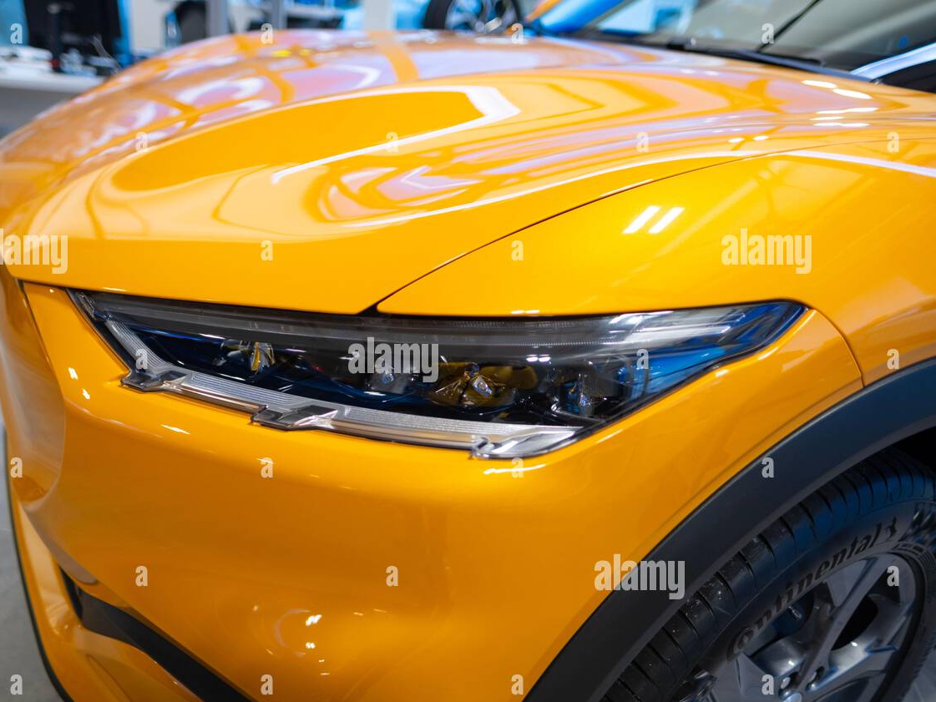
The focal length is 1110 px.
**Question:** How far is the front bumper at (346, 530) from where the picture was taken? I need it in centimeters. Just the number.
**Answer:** 94.7

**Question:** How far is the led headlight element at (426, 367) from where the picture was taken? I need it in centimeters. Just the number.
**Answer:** 98.8

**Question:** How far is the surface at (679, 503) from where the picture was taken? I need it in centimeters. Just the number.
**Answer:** 98.1

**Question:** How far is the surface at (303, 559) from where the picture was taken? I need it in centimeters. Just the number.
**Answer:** 96.3

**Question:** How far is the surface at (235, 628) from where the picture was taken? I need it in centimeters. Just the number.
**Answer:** 99.3

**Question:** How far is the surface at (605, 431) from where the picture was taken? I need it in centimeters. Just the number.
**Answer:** 94.5

